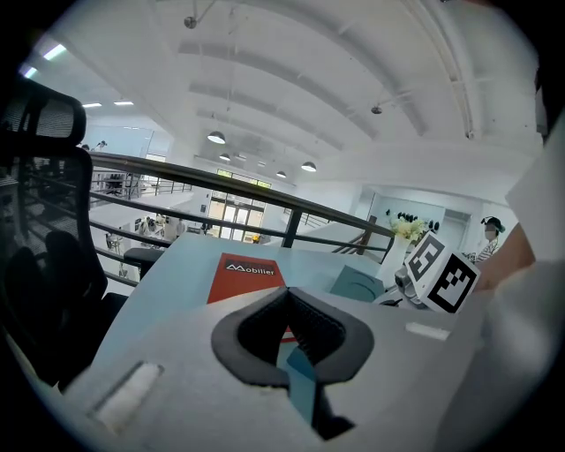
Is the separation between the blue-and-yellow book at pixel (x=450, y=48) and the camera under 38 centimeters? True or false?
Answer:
I'd need a view that shows the blue-and-yellow book, and this one doesn't.
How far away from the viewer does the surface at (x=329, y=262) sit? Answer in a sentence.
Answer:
As far as I can tell, the surface at (x=329, y=262) is 65.0 centimeters from the camera.
